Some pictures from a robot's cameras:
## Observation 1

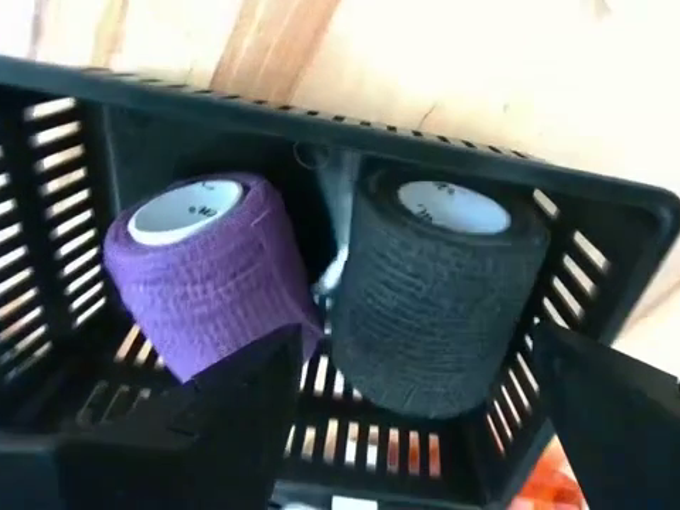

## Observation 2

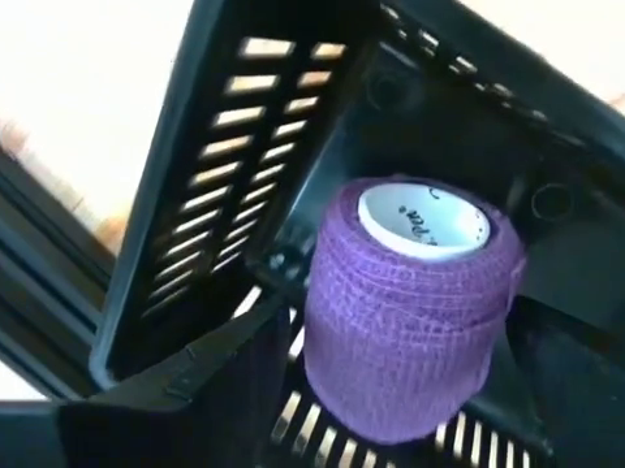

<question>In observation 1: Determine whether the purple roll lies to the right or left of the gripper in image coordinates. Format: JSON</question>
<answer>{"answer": "left"}</answer>
